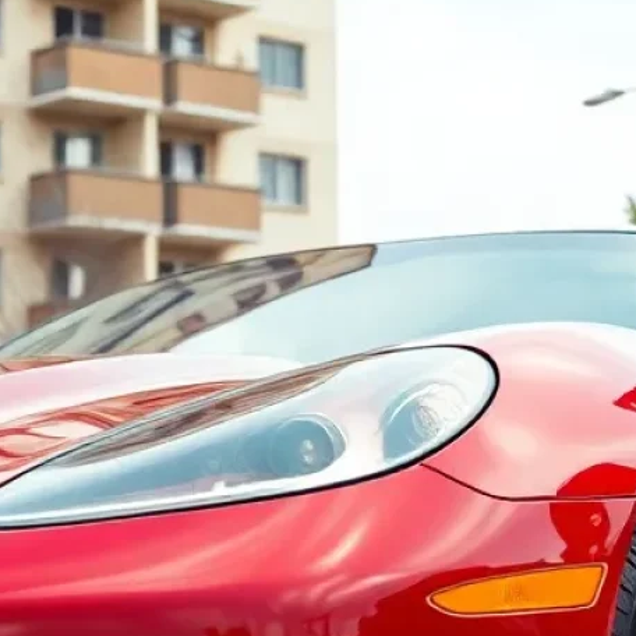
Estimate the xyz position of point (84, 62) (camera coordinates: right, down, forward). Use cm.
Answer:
(-367, -402, 3595)

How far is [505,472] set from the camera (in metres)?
2.48

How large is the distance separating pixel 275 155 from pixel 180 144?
204 centimetres

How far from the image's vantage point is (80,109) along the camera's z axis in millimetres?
36659

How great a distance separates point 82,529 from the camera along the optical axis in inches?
91.3

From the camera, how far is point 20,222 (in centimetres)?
3616

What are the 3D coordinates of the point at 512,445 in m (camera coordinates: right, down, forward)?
(0.21, 0.14, 2.51)

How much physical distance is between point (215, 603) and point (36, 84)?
34.6 meters

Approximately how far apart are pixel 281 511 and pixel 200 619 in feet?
0.53

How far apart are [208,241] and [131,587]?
36150mm

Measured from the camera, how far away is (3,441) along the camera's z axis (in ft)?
8.89

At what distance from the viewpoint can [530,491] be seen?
2482 mm

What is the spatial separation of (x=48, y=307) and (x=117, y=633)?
3389 centimetres

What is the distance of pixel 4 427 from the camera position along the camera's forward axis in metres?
2.82

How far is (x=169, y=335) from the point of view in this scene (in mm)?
3726

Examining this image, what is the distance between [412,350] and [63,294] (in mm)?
33718

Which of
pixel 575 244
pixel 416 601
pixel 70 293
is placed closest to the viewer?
pixel 416 601

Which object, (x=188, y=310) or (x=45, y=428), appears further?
(x=188, y=310)

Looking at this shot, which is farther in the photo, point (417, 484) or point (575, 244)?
point (575, 244)

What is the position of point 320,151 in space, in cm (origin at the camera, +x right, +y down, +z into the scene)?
(4, -297, 4081)

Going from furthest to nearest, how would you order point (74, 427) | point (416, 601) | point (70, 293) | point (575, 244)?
point (70, 293), point (575, 244), point (74, 427), point (416, 601)

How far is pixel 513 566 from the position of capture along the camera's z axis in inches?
94.7

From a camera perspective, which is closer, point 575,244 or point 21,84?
point 575,244
